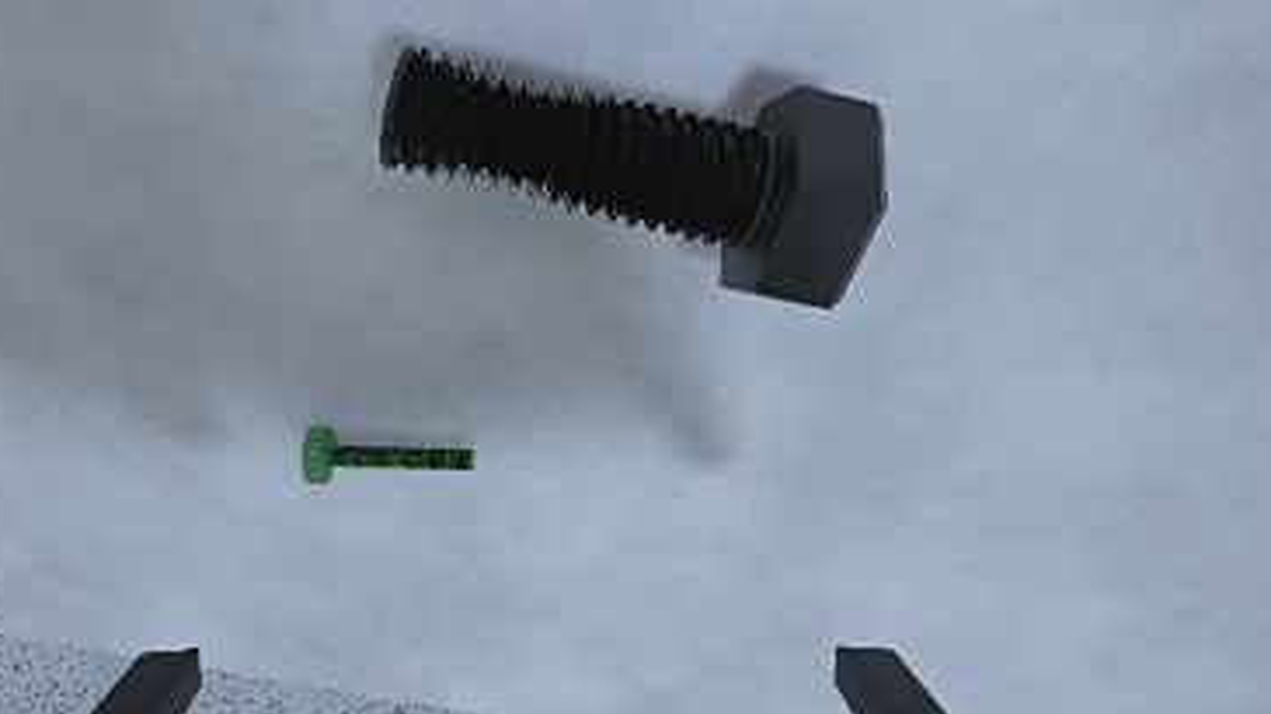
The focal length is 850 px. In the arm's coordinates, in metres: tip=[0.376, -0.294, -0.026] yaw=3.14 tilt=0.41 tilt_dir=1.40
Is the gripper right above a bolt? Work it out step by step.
Bolt: pixel (329, 454)
Spot straight below the gripper: (540, 413)
Offset right in the picture: about -0.044 m
Offset up in the picture: about -0.007 m
Picture right, in the arm's axes = (cos(yaw), sin(yaw)) = (cos(3.14), sin(3.14)) = (-1.000, 0.002)
Picture up, in the arm's axes = (-sin(yaw), cos(yaw)) = (-0.002, -1.000)
Move = offset right * picture right + offset up * picture up = -0.044 * (-1.000, 0.002) + (-0.007) * (-0.002, -1.000) = (0.044, 0.007) m
Target = tip + move = (0.376, -0.294) + (0.044, 0.007) = (0.420, -0.287) m
Distance to move = sqrt(0.044^2 + 0.007^2) = 0.045 m
Lined up (within 0.02 m)? 0.045 >= 0.02, so no
